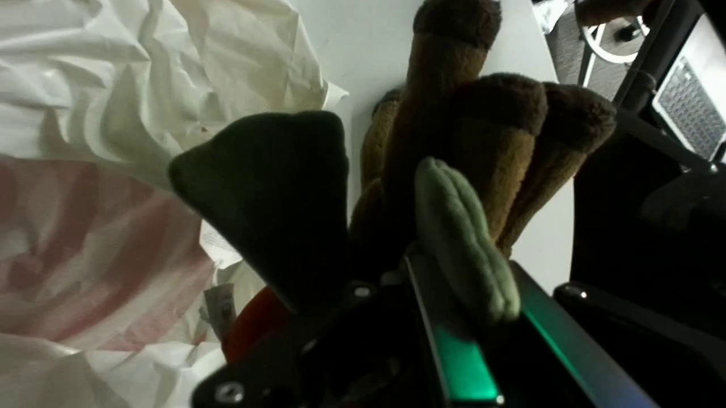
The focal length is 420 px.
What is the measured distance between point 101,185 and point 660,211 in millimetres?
852

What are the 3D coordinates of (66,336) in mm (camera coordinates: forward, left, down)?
(276, 198, 86)

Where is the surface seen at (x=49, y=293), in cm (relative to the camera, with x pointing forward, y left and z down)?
(26.5, 20.1, 5.5)

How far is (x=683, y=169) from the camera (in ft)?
2.331

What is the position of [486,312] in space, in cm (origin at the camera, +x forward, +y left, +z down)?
(9.7, -2.8, 2.5)

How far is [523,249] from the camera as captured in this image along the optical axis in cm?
41.9

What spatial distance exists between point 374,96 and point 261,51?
0.092 meters

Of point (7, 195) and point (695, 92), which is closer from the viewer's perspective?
point (7, 195)

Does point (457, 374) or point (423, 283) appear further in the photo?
point (423, 283)

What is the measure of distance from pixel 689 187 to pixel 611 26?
1380 mm

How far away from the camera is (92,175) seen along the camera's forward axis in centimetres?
26.0

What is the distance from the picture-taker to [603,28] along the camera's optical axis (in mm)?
1613

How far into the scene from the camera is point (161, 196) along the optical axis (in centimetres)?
27.6

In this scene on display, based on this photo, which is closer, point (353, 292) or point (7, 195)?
point (353, 292)

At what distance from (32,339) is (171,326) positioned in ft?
0.262

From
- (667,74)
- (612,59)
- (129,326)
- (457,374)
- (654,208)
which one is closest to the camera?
(457,374)

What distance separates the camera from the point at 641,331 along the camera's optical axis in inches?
4.13

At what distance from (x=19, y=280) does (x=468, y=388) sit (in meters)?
0.295

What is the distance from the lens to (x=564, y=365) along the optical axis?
84mm

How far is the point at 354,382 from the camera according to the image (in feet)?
0.382

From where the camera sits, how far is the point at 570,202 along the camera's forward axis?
0.429 metres

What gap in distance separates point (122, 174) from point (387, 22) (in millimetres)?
211

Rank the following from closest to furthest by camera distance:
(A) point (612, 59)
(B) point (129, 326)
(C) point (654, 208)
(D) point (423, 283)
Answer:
(D) point (423, 283)
(B) point (129, 326)
(C) point (654, 208)
(A) point (612, 59)
